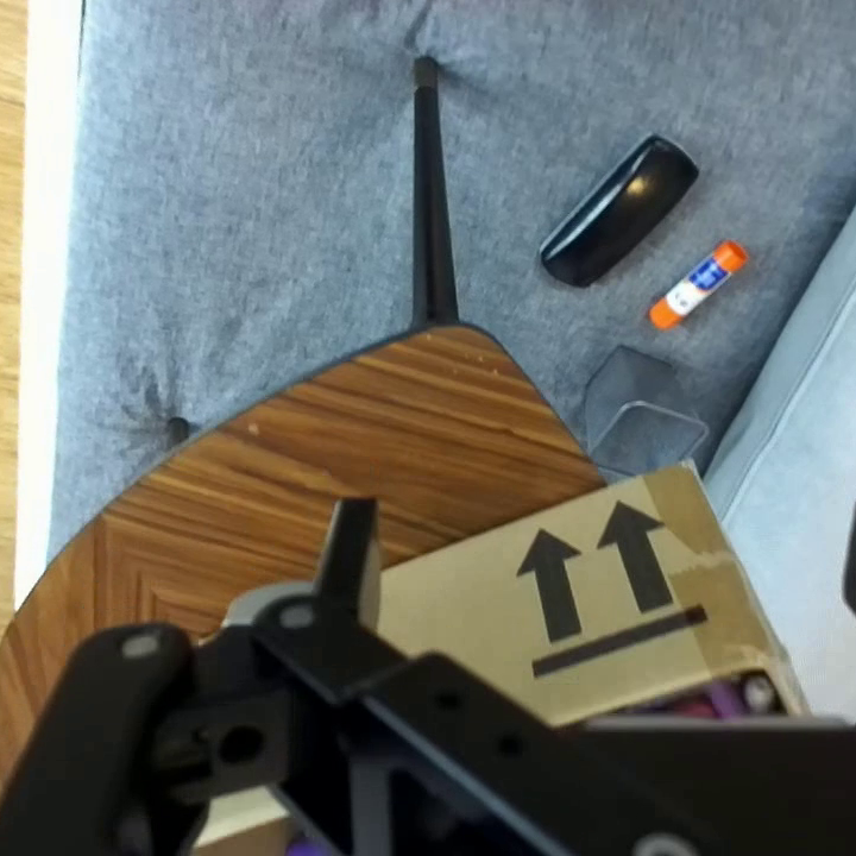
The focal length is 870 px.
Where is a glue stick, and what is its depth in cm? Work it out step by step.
Position in the image: (723, 263)
Edges: (653, 324), (741, 246)
Span in the image = sqrt((741 - 653)^2 + (324 - 246)^2) = 118 px
True span: about 10.8 cm
Depth = focal length * true span / span in the image = 870 * 10.8 / 118 = 79.6 cm
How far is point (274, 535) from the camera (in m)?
0.361
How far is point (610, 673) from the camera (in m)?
0.290
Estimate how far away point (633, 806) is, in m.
0.074
